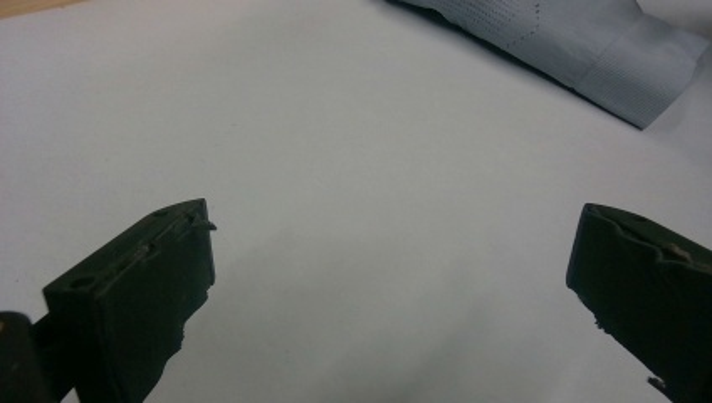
<question>Distance of the garment at (580, 51) relative to the spot at (308, 91)? Measure in centimeters.</question>
<answer>About 19.4 centimeters.</answer>
<question>Distance of the spot at (375, 361) relative to the spot at (335, 336)? Measure in centimeters.</question>
<answer>About 1.8 centimeters.</answer>
<question>Distance of the spot at (407, 301) relative to the spot at (281, 212)? Measure in centimeters.</question>
<answer>About 7.4 centimeters.</answer>
<question>Distance of the spot at (177, 78) relative to the spot at (252, 183)? Measure in centimeters.</question>
<answer>About 11.6 centimeters.</answer>
